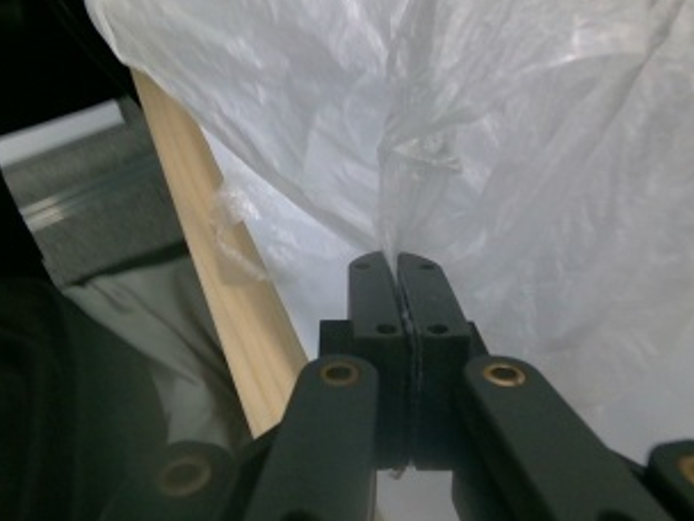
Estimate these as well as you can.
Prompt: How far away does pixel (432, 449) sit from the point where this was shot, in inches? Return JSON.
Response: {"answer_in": 3.3}

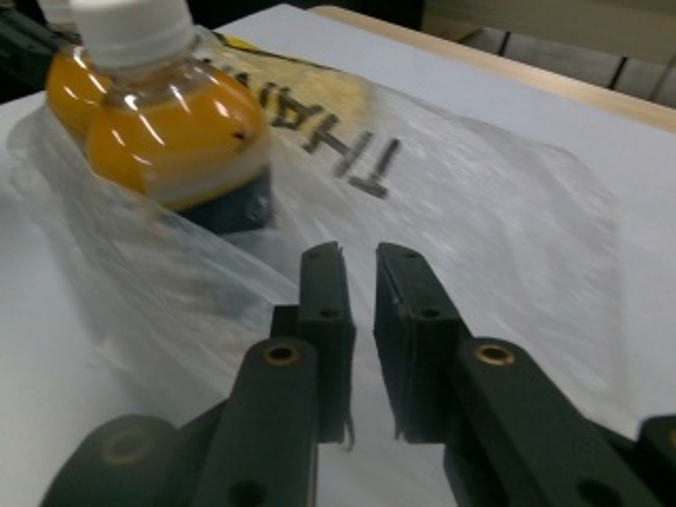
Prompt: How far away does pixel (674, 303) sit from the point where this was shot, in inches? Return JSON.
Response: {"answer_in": 9.1}

